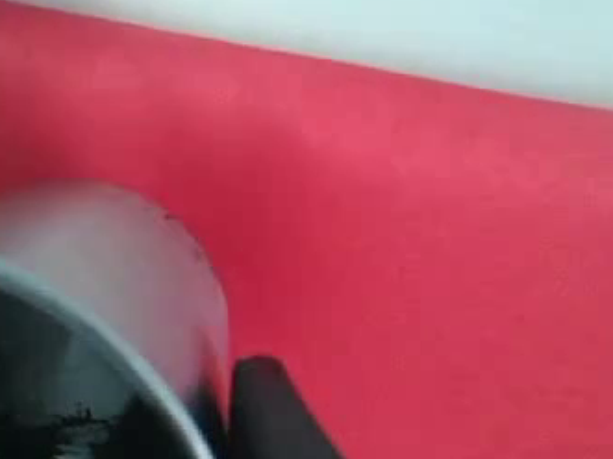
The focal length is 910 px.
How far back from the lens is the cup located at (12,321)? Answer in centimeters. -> 16.6
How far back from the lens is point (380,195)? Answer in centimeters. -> 17.6
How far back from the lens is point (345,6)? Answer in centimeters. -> 18.7
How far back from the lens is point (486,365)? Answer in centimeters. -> 18.4
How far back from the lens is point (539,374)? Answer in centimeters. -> 18.3
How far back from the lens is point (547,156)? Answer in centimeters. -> 17.2
